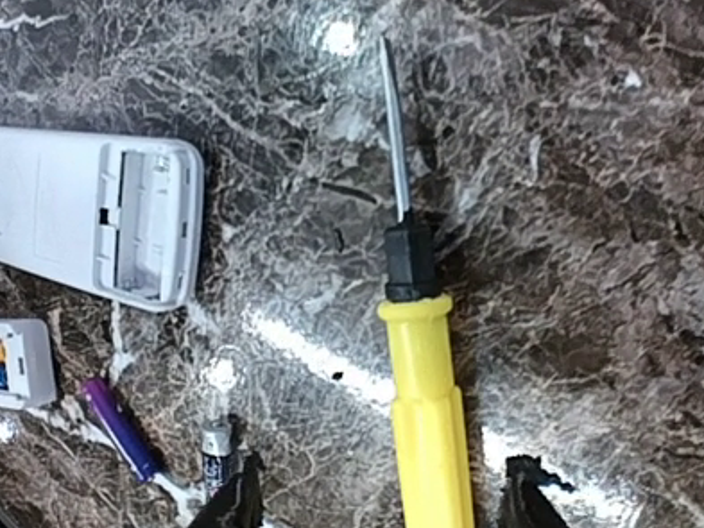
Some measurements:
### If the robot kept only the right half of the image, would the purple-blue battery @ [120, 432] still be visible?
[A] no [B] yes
A

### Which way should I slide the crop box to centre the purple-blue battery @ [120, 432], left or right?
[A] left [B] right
A

